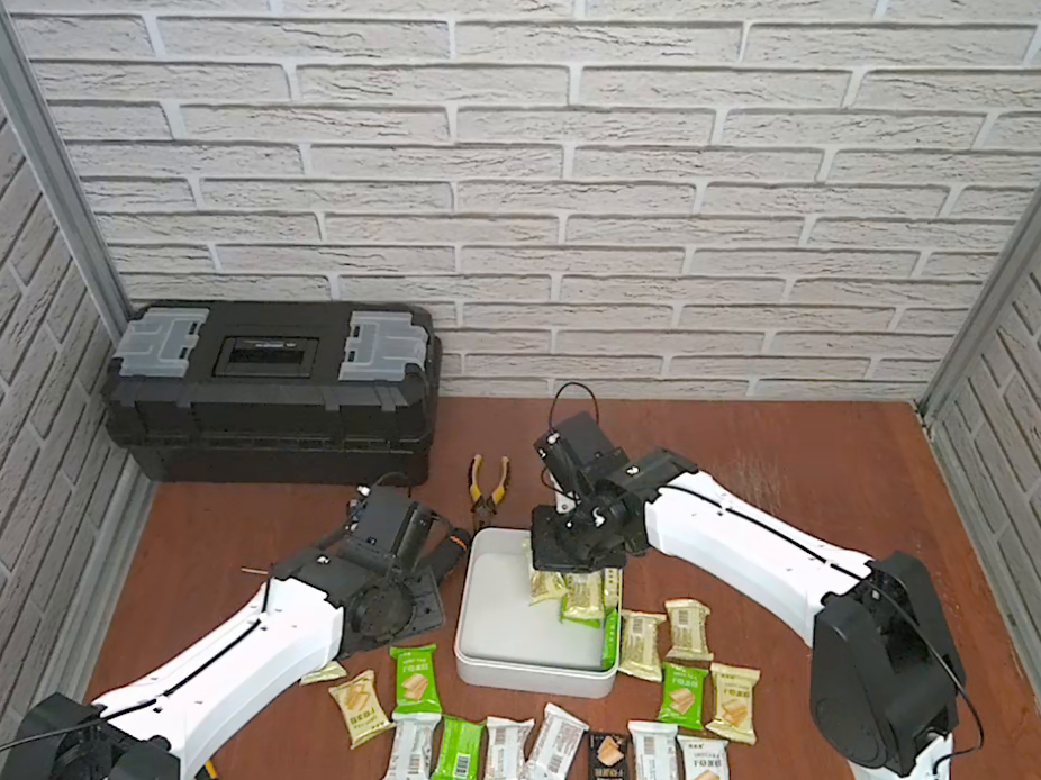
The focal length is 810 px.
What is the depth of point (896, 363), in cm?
121.8
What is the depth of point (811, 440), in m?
1.198
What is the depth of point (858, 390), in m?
1.257
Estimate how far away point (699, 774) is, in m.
0.868
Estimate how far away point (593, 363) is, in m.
1.219
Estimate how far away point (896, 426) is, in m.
1.218
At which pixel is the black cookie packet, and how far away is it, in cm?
(609, 758), 87.4 cm
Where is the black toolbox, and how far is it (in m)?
(309, 393), 1.007 m
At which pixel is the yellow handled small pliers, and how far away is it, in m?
(482, 514), 1.092 m
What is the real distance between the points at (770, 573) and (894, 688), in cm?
10.8
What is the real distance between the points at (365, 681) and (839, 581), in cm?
56.0
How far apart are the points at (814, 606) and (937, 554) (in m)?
0.623
